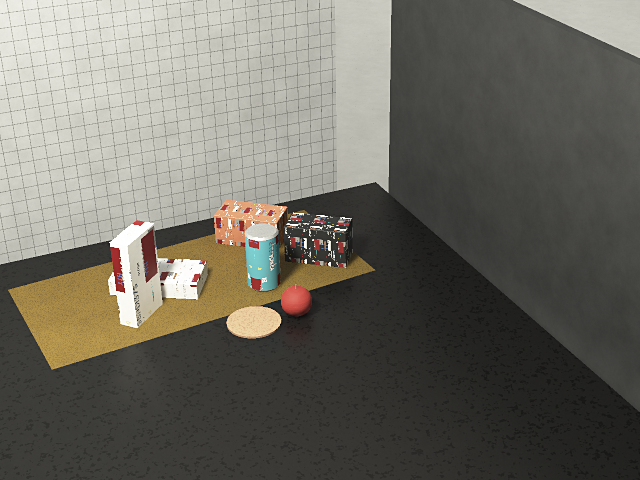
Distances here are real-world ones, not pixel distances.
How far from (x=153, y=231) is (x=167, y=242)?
30.0 centimetres

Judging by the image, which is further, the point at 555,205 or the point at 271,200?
the point at 271,200

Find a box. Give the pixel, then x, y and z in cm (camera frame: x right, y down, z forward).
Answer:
(136, 273), at (-33.7, 6.2, 190.7)

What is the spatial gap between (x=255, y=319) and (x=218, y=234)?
0.315 meters

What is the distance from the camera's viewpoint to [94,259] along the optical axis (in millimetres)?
2177

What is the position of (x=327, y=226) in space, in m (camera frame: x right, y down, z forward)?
(0.015, -0.027, 2.111)

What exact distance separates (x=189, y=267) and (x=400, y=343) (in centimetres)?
46.5

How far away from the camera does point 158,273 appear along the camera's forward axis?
1.982 meters

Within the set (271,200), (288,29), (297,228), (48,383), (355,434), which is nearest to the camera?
(355,434)

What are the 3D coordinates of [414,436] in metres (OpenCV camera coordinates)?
(0.151, 0.315, 1.664)

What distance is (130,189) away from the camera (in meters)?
2.488

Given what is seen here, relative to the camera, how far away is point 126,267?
1.885 m

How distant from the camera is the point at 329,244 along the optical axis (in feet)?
6.913

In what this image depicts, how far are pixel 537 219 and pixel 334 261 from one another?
16.83 inches

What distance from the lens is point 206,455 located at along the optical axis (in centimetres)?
163.4

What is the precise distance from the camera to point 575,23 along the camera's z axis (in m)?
6.001

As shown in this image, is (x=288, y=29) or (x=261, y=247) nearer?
(x=261, y=247)

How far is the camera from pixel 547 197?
6.207 ft
